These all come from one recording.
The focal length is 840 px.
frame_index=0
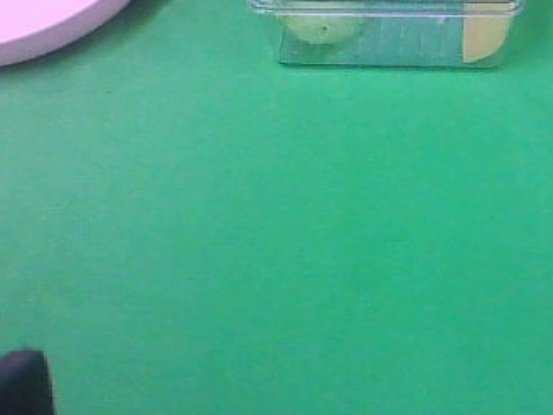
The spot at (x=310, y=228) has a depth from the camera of 14.9 in.
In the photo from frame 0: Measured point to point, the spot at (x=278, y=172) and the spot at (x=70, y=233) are 3.9 in apart.
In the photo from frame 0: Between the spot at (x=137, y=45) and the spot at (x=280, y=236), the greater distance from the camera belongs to the spot at (x=137, y=45).
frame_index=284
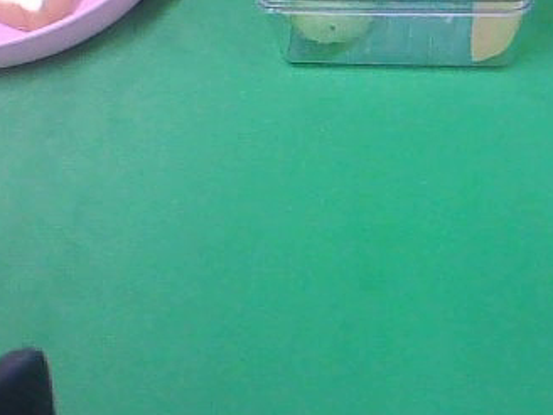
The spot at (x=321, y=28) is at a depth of 15.9 in.
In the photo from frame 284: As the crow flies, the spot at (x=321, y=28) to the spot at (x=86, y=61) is 5.2 in.
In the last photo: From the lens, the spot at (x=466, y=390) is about 12.9 in away.
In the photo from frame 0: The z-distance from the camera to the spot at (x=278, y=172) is 15.7 in.
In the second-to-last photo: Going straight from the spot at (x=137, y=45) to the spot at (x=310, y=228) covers 6.0 in.
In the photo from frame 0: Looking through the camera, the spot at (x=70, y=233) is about 15.7 in away.
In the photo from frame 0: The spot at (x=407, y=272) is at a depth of 14.1 in.
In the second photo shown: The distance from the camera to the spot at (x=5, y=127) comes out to 17.4 in.
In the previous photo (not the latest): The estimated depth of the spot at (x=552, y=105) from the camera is 15.4 in.
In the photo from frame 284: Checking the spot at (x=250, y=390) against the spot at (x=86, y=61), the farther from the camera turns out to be the spot at (x=86, y=61).
